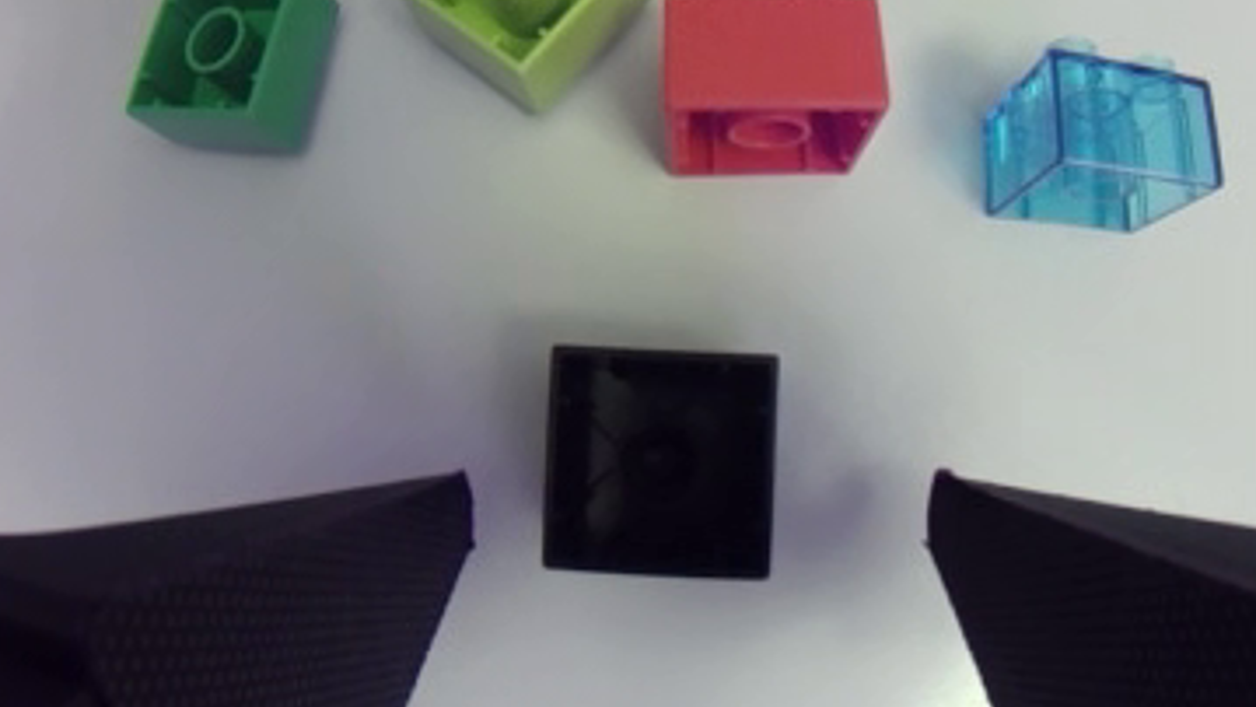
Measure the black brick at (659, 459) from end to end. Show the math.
Actual size ≈ 3.2 cm
Opposite edges: (655, 577), (664, 353)
Size in the image = √((664 − 655)² + (577 − 353)²) = 224 px
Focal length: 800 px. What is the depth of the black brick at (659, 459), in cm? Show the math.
Depth = focal length × actual size / size in the image = 800 × 3.2 / 224 = 11.4 cm
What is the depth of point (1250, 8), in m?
0.149
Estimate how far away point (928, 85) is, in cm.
14.2
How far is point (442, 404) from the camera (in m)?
0.130
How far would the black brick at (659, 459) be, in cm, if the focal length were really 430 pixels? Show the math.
Depth = focal length × actual size / size in the image = 430 × 3.2 / 224 = 6.1 cm
